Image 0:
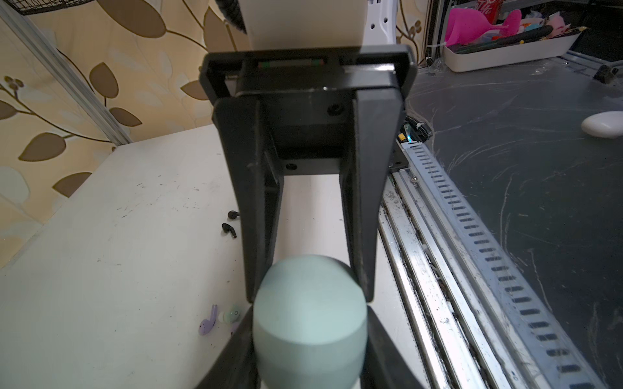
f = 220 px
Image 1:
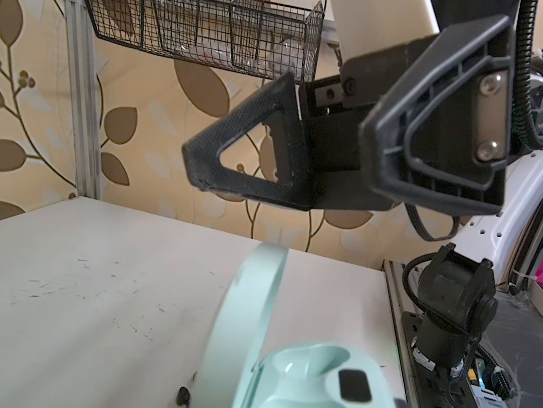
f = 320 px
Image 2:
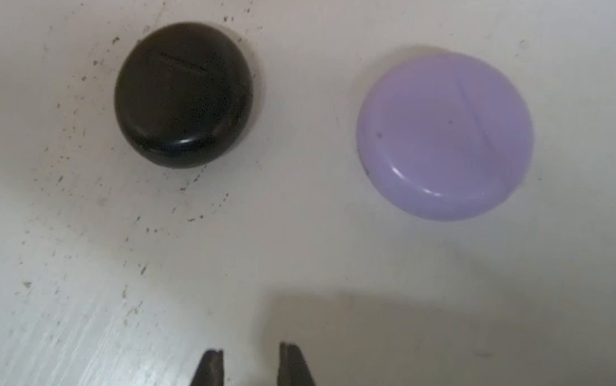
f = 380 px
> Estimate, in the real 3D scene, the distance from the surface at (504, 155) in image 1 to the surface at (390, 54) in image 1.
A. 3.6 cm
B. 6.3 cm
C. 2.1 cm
B. 6.3 cm
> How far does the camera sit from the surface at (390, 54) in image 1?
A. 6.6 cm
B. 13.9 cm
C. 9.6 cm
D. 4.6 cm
B. 13.9 cm
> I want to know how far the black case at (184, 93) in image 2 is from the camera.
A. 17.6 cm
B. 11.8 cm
B. 11.8 cm
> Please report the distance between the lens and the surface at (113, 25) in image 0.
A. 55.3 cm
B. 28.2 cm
A. 55.3 cm
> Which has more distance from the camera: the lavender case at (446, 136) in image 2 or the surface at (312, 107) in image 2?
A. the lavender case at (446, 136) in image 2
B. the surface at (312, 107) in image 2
B. the surface at (312, 107) in image 2
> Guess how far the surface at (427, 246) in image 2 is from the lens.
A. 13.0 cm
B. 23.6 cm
A. 13.0 cm
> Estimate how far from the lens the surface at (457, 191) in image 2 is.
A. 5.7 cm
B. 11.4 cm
B. 11.4 cm
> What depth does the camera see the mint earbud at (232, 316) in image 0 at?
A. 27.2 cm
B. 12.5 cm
A. 27.2 cm
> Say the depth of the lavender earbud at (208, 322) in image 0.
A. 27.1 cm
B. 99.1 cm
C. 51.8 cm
A. 27.1 cm
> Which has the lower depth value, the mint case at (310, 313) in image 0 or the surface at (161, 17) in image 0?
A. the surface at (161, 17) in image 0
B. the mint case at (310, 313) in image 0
B. the mint case at (310, 313) in image 0
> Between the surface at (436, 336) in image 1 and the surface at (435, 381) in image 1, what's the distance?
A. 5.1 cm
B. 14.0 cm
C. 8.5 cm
A. 5.1 cm
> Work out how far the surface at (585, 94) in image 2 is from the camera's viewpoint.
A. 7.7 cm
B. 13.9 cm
B. 13.9 cm
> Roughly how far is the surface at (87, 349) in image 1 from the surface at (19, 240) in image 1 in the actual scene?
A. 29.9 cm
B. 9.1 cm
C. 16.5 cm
A. 29.9 cm
